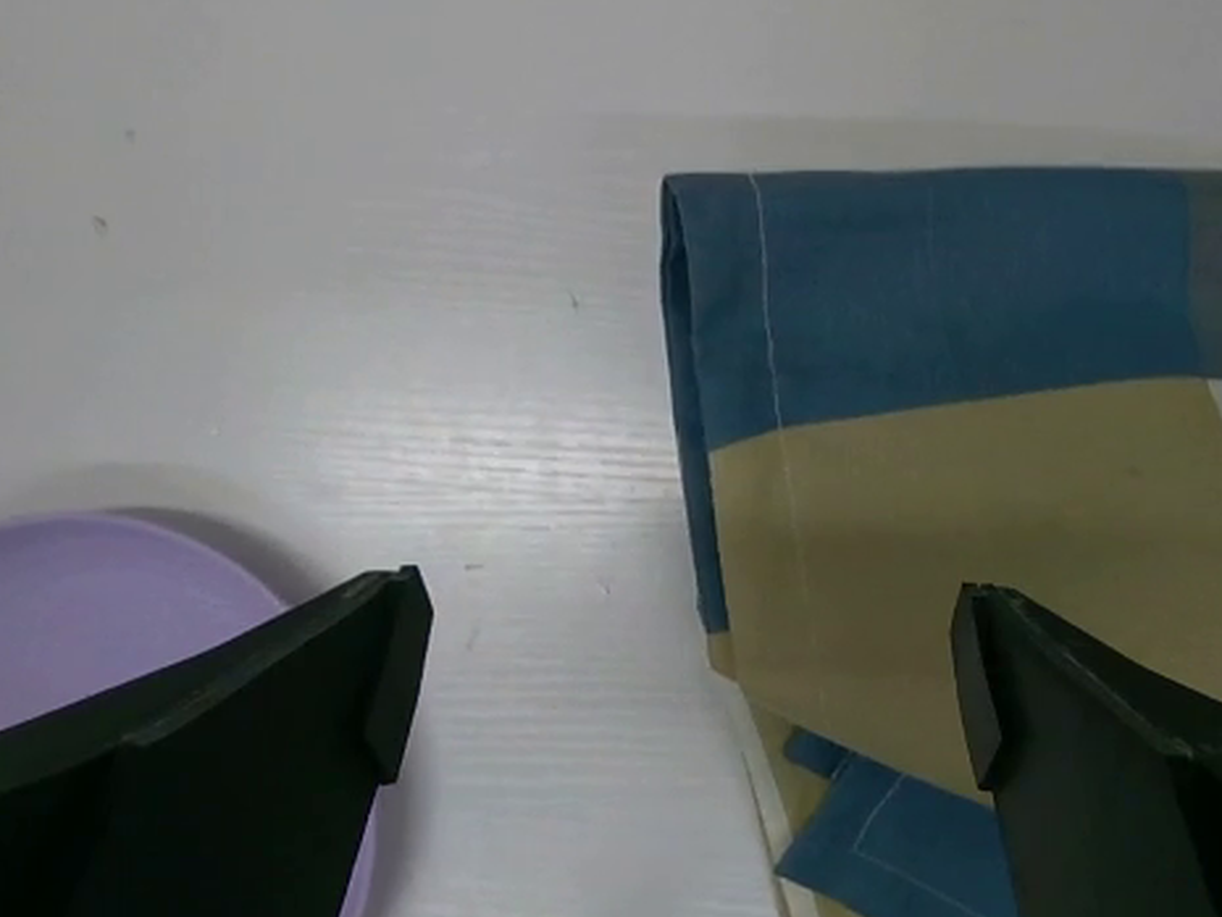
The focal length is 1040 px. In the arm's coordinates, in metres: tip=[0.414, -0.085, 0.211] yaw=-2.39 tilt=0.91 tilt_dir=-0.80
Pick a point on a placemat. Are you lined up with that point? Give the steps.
Placemat: at (989, 321)
Going straight down, the gripper lands at: (719, 561)
Error right in the picture ~ 0.073 m
Error up in the picture ~ 0.067 m
Picture right, in the arm's axes = (cos(yaw), sin(yaw)) = (cos(-2.39), sin(-2.39)) = (-0.731, -0.683)
Picture up, in the arm's axes = (-sin(yaw), cos(yaw)) = (0.683, -0.731)
Move = error right * picture right + error up * picture up = 0.073 * (-0.731, -0.683) + 0.067 * (0.683, -0.731) = (-0.008, -0.099) m
Goal = tip + move = (0.414, -0.085) + (-0.008, -0.099) = (0.406, -0.184) m
Length of the move = sqrt((-0.008)**2 + (-0.099)**2) = 0.099 m
Lined up (within 0.02 m)? 0.099 >= 0.02, so no
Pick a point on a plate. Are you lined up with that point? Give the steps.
Plate: at (69, 610)
Going straight down, the gripper lands at: (719, 561)
Error right in the picture ~ -0.224 m
Error up in the picture ~ -0.022 m
Picture right, in the arm's axes = (cos(yaw), sin(yaw)) = (cos(-2.39), sin(-2.39)) = (-0.731, -0.683)
Picture up, in the arm's axes = (-sin(yaw), cos(yaw)) = (0.683, -0.731)
Move = error right * picture right + error up * picture up = -0.224 * (-0.731, -0.683) + (-0.022) * (0.683, -0.731) = (0.149, 0.169) m
Goal = tip + move = (0.414, -0.085) + (0.149, 0.169) = (0.563, 0.084) m
Length of the move = sqrt(0.149**2 + 0.169**2) = 0.225 m
Lined up (within 0.02 m)? 0.225 >= 0.02, so no
